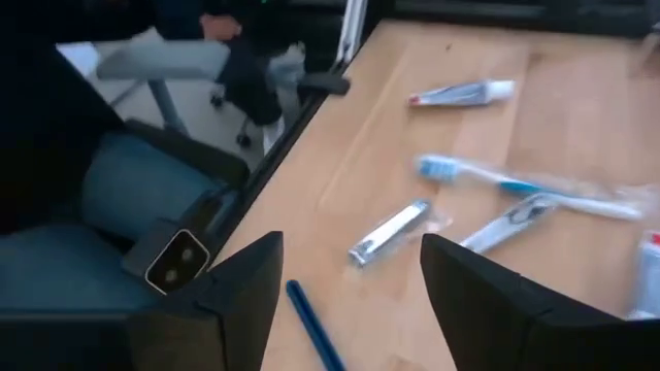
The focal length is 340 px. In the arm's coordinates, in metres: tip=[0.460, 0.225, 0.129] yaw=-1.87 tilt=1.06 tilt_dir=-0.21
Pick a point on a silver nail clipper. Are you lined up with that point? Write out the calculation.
Silver nail clipper: at (537, 205)
Going straight down, the gripper lands at: (375, 352)
Error right in the picture ≈ 0.128 m
Error up in the picture ≈ 0.093 m
Picture right, in the arm's axes = (cos(yaw), sin(yaw)) = (cos(-1.87), sin(-1.87)) = (-0.295, -0.956)
Picture up, in the arm's axes = (-sin(yaw), cos(yaw)) = (0.956, -0.295)
Move = error right * picture right + error up * picture up = 0.128 * (-0.295, -0.956) + 0.093 * (0.956, -0.295) = (0.051, -0.150) m
Target = tip + move = (0.460, 0.225) + (0.051, -0.150) = (0.511, 0.075) m
Length of the move = sqrt(0.051^2 + (-0.150)^2) = 0.158 m
Lined up (within 0.02 m)? 0.158 >= 0.02, so no
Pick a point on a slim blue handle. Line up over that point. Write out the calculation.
Slim blue handle: at (324, 346)
Going straight down, the gripper lands at: (375, 352)
Error right in the picture ≈ -0.032 m
Error up in the picture ≈ 0.003 m
Picture right, in the arm's axes = (cos(yaw), sin(yaw)) = (cos(-1.87), sin(-1.87)) = (-0.295, -0.956)
Picture up, in the arm's axes = (-sin(yaw), cos(yaw)) = (0.956, -0.295)
Move = error right * picture right + error up * picture up = -0.032 * (-0.295, -0.956) + 0.003 * (0.956, -0.295) = (0.012, 0.030) m
Target = tip + move = (0.460, 0.225) + (0.012, 0.030) = (0.472, 0.255) m
Length of the move = sqrt(0.012^2 + 0.030^2) = 0.032 m
Lined up already (within 0.02 m)? 0.032 >= 0.02, so no
